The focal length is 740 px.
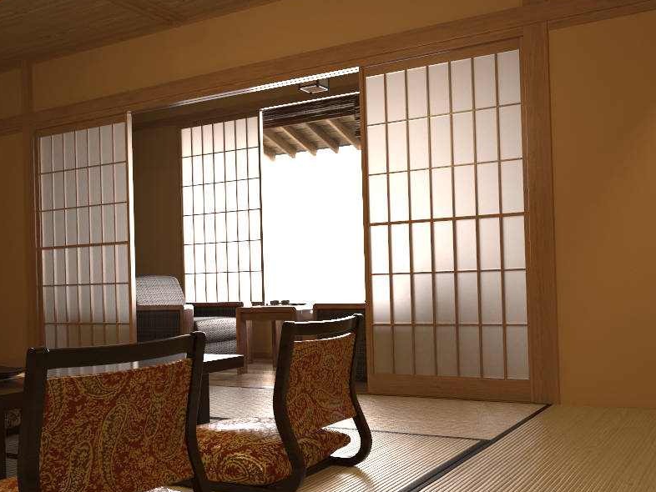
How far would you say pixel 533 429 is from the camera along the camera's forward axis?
316cm

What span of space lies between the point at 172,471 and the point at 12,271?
4.76 meters

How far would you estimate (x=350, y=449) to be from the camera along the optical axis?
2.88m

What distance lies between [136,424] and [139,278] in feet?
15.0

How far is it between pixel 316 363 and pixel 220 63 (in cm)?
312

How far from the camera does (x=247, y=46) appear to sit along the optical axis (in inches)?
191

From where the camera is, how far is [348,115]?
646 centimetres

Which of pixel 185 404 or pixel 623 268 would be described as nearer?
pixel 185 404

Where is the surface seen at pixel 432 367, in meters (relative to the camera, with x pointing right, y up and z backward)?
(0.93, -1.07, -6.50)

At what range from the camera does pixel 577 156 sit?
149 inches

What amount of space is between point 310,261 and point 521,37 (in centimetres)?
991

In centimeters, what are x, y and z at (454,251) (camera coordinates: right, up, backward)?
(70, -3, -412)

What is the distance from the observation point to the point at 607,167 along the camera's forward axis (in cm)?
371

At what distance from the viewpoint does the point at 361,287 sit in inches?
517

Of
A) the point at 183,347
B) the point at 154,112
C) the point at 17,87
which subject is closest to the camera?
the point at 183,347

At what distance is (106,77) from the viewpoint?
5496 millimetres

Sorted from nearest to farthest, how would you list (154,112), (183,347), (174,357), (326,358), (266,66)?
(183,347)
(326,358)
(174,357)
(266,66)
(154,112)

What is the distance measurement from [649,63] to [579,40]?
37 centimetres

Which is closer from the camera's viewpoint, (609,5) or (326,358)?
(326,358)

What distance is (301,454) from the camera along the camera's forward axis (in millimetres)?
2218

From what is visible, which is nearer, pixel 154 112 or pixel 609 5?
pixel 609 5

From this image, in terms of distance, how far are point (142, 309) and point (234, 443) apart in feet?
11.7

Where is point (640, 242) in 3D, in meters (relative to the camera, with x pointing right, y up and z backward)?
(1.53, 0.02, -3.62)
